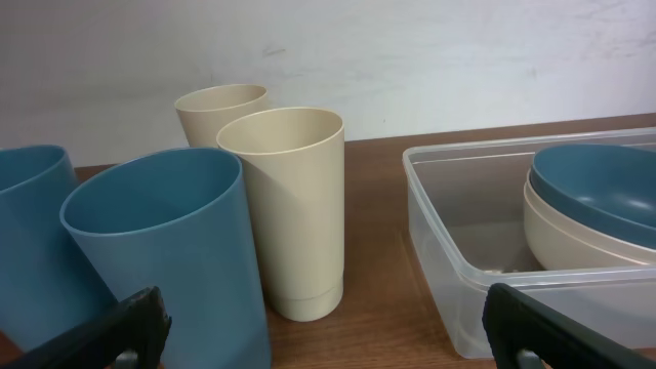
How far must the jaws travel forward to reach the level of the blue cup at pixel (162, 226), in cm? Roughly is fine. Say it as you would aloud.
six centimetres

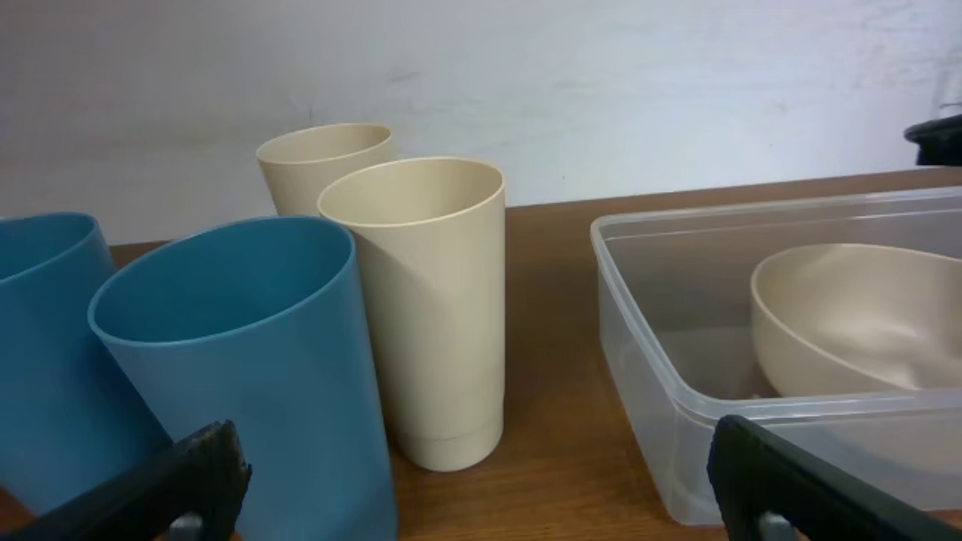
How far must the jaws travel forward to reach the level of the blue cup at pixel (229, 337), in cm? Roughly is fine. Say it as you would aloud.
six centimetres

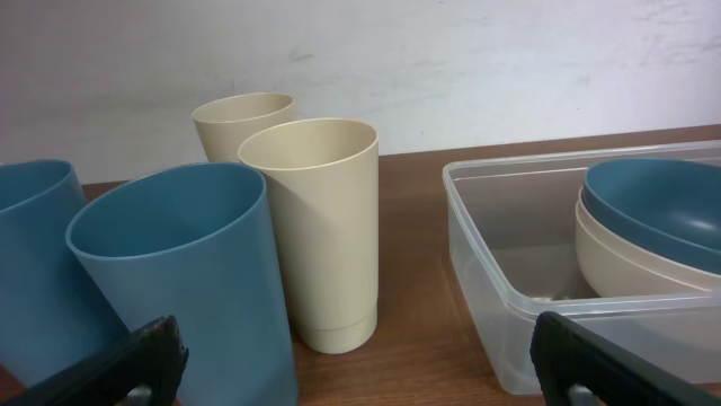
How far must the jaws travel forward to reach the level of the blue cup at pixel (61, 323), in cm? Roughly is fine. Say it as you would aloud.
nine centimetres

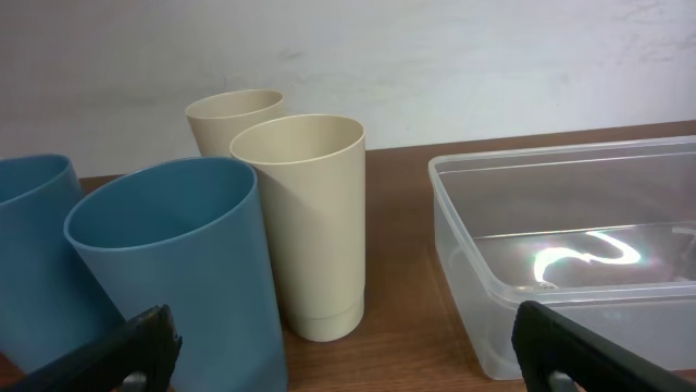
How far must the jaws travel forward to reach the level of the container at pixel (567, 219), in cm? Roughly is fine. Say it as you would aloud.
twenty-six centimetres

